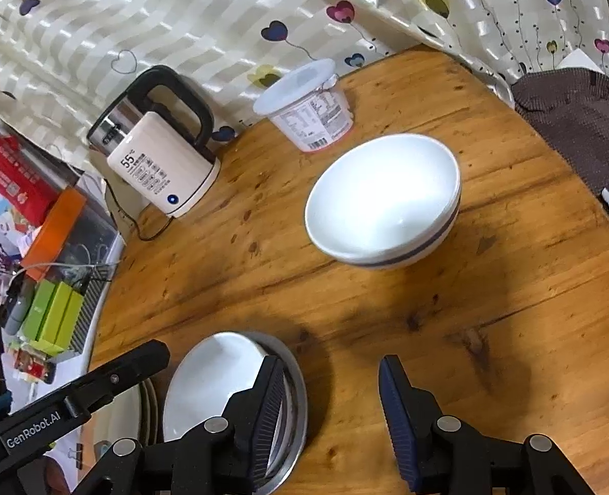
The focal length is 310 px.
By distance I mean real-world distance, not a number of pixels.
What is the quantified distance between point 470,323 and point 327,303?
115 millimetres

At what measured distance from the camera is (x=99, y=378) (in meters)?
0.13

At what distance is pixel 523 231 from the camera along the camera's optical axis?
0.612 ft

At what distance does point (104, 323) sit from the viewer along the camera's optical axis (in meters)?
0.52

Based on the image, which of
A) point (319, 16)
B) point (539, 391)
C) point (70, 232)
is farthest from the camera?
point (70, 232)

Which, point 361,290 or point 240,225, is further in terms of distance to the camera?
point 240,225

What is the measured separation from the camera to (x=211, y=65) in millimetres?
501

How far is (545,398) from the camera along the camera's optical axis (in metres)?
0.12

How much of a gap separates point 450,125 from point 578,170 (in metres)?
0.34

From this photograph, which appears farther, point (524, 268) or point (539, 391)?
point (524, 268)

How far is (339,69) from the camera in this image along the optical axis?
0.55 m

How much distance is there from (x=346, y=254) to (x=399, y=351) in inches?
2.96

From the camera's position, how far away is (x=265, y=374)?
0.340 feet

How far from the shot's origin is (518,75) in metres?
0.45

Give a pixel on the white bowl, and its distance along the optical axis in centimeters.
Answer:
(215, 381), 19.6 centimeters

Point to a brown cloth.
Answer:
(598, 131)

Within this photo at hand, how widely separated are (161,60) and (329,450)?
0.61 metres

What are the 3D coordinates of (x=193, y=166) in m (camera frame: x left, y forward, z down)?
(0.192, 0.507, -0.142)

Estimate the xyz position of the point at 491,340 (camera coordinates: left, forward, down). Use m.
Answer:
(-0.115, 0.162, 0.055)
